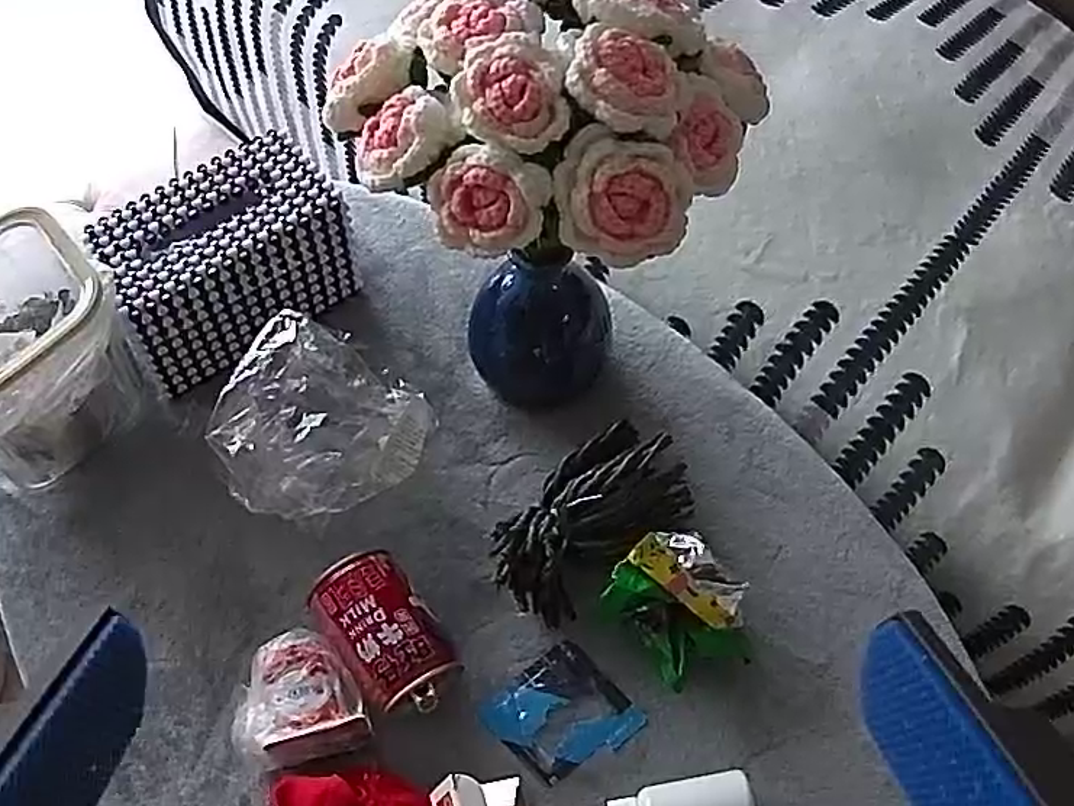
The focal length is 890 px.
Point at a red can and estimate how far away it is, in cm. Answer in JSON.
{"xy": [383, 634], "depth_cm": 50.4}
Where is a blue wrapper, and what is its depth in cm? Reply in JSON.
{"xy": [560, 713], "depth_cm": 53.2}
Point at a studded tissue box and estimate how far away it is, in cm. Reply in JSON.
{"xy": [223, 261], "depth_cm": 60.9}
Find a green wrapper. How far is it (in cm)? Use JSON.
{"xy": [670, 618], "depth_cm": 53.3}
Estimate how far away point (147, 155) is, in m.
1.281
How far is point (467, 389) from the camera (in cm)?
66.7
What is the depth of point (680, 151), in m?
0.413
